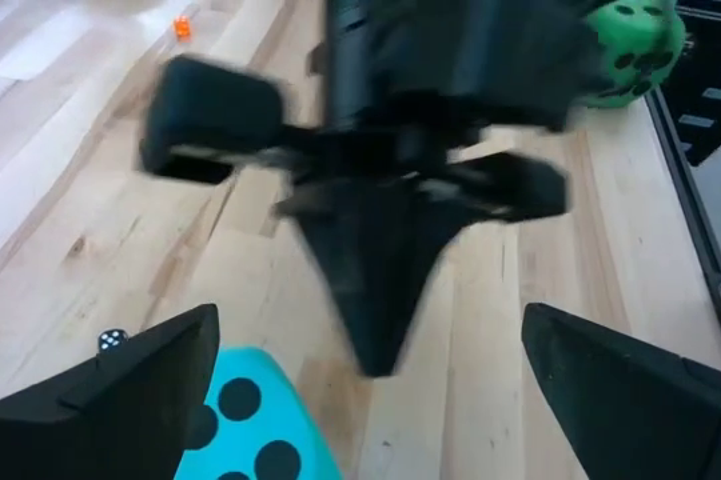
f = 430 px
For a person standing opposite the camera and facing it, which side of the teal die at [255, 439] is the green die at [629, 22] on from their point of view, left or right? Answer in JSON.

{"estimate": "left"}

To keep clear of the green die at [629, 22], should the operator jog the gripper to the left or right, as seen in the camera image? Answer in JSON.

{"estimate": "left"}

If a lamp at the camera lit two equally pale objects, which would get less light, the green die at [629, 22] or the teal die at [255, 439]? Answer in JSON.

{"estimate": "the green die"}

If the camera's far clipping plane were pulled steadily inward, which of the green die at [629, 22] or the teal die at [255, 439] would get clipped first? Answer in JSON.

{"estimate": "the green die"}

